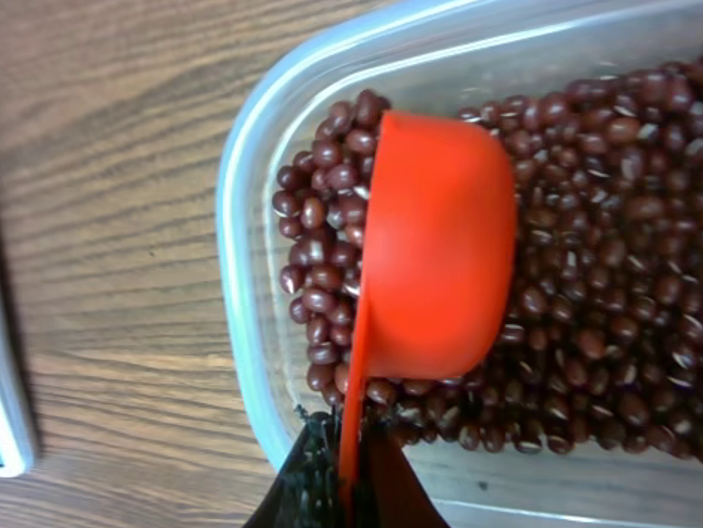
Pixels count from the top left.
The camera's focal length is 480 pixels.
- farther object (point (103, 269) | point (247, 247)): point (103, 269)
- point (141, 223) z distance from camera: 210mm
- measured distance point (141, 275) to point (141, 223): 23mm
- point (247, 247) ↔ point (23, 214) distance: 186mm
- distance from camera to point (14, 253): 240mm
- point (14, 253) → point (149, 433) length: 112mm
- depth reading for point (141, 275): 215mm
